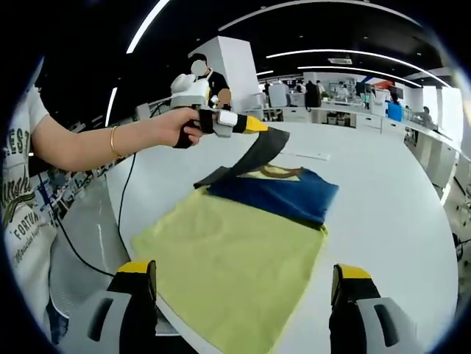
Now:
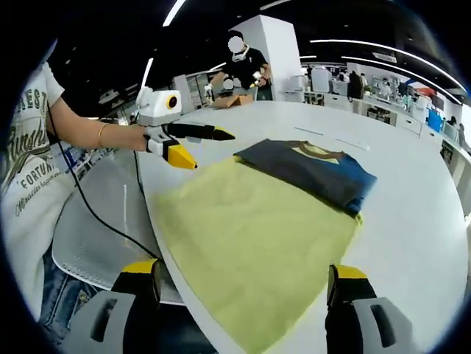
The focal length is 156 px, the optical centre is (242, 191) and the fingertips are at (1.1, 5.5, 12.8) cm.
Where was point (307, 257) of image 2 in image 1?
[280, 274]
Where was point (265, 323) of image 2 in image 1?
[253, 337]
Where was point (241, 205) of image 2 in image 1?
[213, 235]
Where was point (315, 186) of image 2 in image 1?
[279, 206]
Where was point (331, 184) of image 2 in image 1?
[294, 202]
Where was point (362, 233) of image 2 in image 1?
[328, 243]
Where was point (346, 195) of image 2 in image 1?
[309, 210]
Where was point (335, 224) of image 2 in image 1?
[302, 239]
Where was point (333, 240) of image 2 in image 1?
[302, 254]
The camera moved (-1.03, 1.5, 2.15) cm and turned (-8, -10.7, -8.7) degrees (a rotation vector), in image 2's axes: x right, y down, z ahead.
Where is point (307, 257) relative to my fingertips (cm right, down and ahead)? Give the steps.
Same point in image 1: (280, 274)
Lens distortion: too large to triangulate
Depth by eye ≈ 17.6 cm
Right of the camera ≈ 8.4 cm
Down from the camera ≈ 8.5 cm
Offset = (right, down, depth) − fingertips = (8.4, 8.5, 17.6) − (1.1, 5.5, 12.8) = (7.3, 3.0, 4.8) cm
Between the fingers? no
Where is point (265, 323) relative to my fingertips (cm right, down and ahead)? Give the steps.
Same point in image 1: (253, 337)
Lens distortion: too large to triangulate
Depth by eye ≈ 12.2 cm
Right of the camera ≈ 2.5 cm
Down from the camera ≈ 14.2 cm
Offset = (right, down, depth) − fingertips = (2.5, 14.2, 12.2) − (1.1, 5.5, 12.8) = (1.4, 8.7, -0.6) cm
Between the fingers? no
